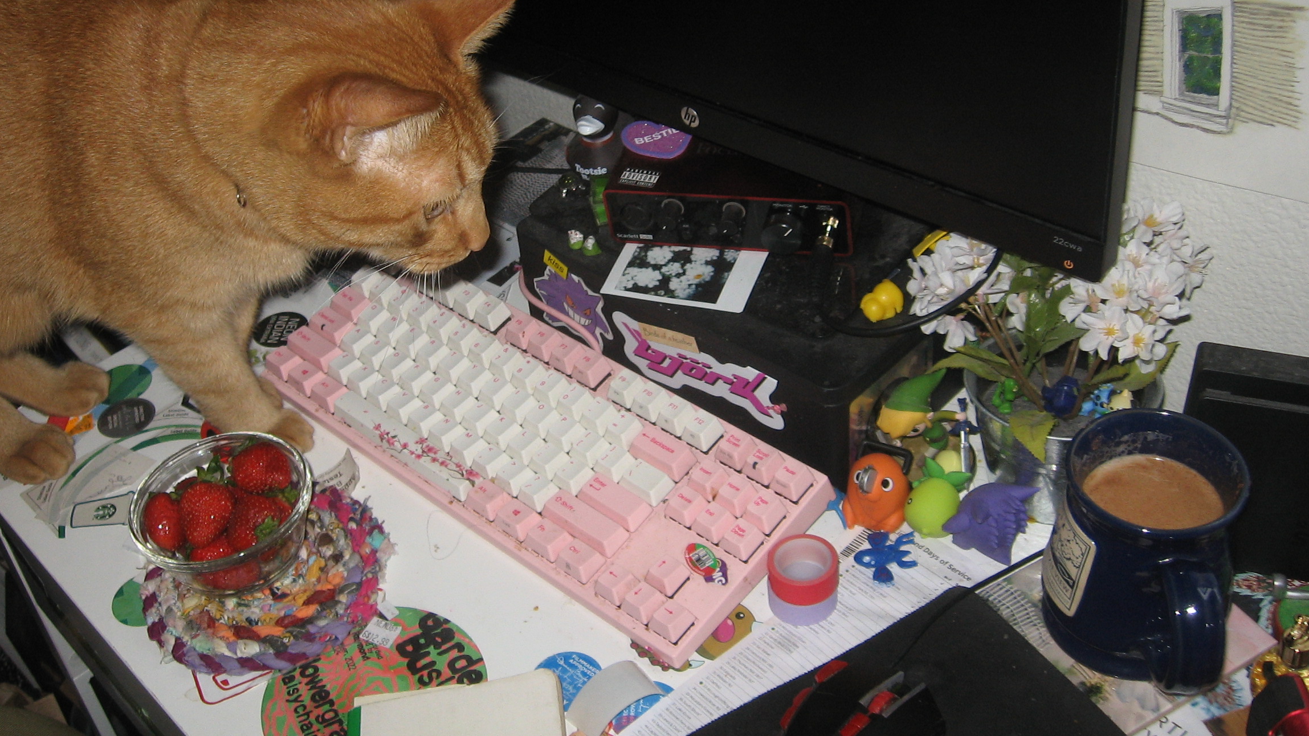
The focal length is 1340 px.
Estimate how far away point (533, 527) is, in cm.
74.4
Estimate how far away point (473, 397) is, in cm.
80.5
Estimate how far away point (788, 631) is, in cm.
70.7
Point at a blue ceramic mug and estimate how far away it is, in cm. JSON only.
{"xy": [1145, 567], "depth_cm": 61.2}
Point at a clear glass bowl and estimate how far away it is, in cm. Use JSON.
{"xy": [256, 553], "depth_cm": 73.0}
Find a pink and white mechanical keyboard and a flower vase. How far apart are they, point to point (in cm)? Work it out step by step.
Pink and white mechanical keyboard: at (554, 452), depth ≈ 76.3 cm
Flower vase: at (1019, 453), depth ≈ 71.6 cm
Offset across the image ≈ 25.0 cm
Depth offset = 76.3 - 71.6 = 4.7 cm
Distance = sqrt(offset across the image^2 + depth offset^2) = sqrt(25.0^2 + 4.7^2) = 25.4 cm
